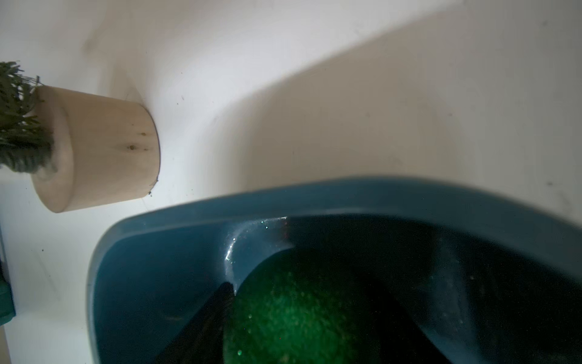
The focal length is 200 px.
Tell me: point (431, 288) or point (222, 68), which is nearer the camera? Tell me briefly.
Point (431, 288) is nearer the lens.
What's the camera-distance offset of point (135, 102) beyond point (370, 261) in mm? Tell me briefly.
Approximately 62 mm.
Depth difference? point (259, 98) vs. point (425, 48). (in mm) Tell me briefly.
Depth difference is 31 mm.
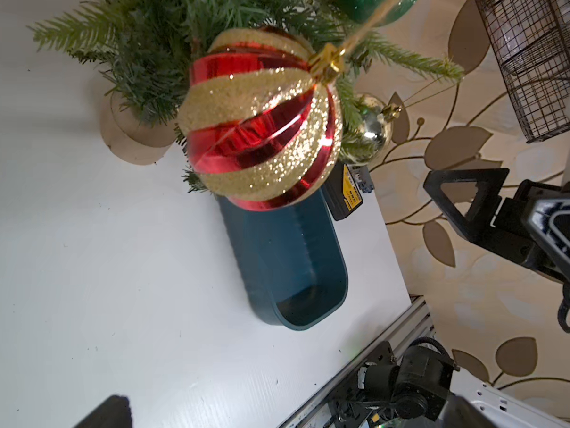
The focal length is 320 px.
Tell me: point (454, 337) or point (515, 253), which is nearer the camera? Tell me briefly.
Point (515, 253) is nearer the lens.
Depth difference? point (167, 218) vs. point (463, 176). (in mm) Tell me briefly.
Depth difference is 115 mm.
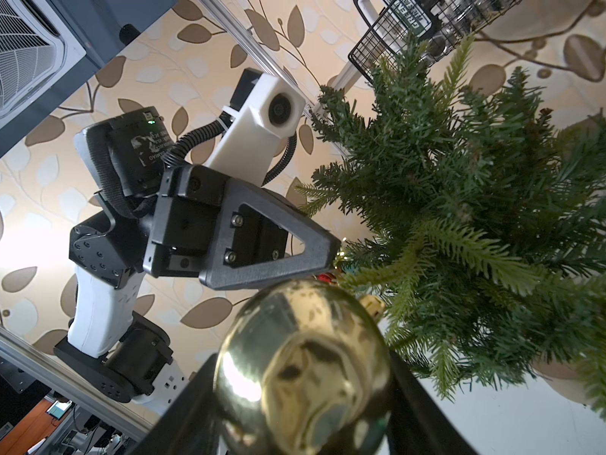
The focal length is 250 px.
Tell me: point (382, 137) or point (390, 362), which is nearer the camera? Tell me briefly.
Point (390, 362) is nearer the lens.
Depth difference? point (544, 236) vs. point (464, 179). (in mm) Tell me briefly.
Depth difference is 45 mm.
